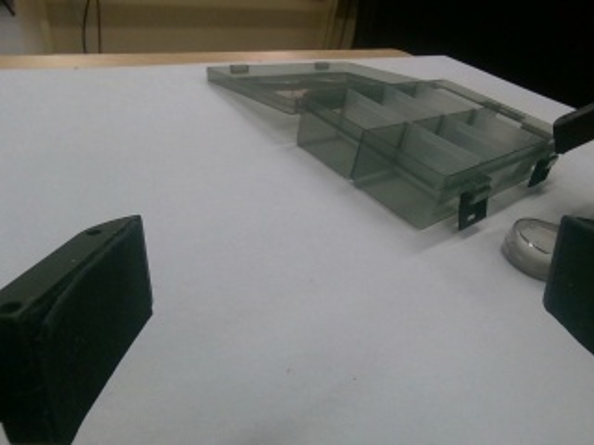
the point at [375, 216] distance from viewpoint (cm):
26
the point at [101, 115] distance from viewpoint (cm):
30
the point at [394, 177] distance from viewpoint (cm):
25
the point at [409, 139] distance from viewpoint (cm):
29
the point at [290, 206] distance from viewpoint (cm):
25
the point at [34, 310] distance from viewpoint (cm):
6
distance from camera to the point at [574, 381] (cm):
18
